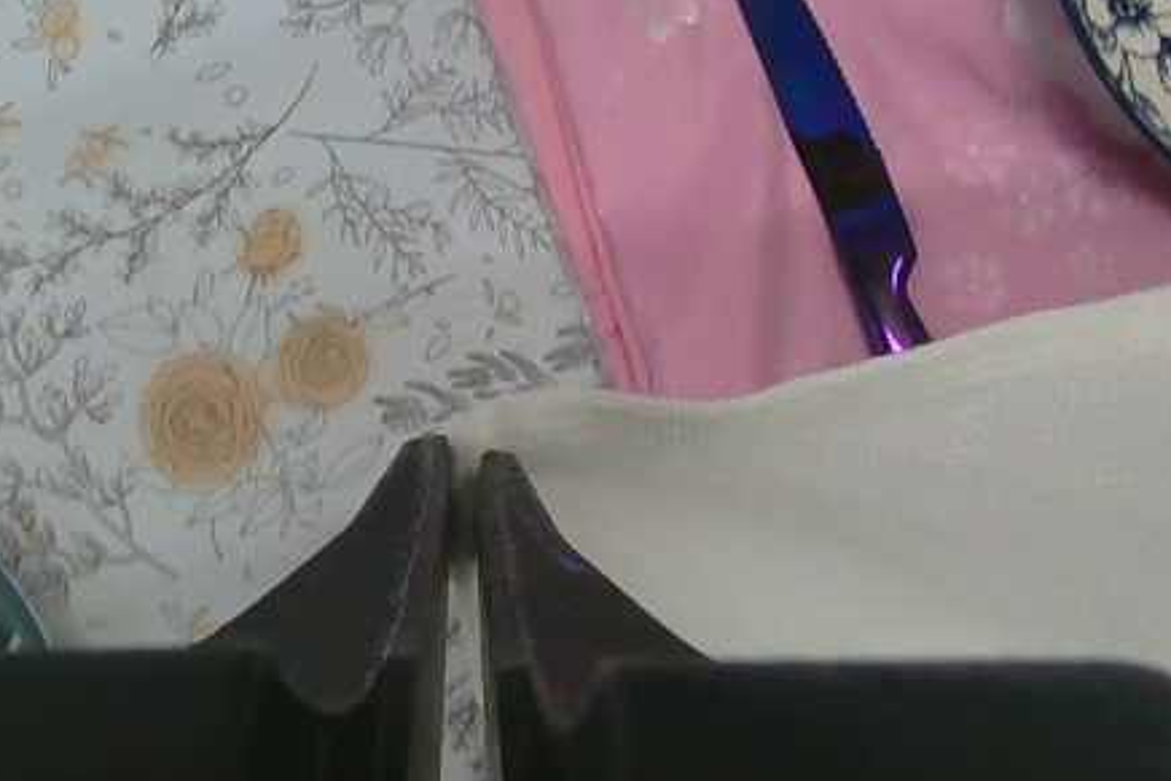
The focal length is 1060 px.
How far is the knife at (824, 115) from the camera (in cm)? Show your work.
Physical span ≈ 1.9 cm
Edge pixels: (788, 129), (856, 103)
Span in the image = √((856 - 788)² + (129 - 103)²) = 73 px
Distance = focal length × physical span / span in the image = 1060 × 1.9 / 73 = 27.6 cm
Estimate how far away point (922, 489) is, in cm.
20.4
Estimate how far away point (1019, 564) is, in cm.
20.5
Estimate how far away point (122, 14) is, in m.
0.33
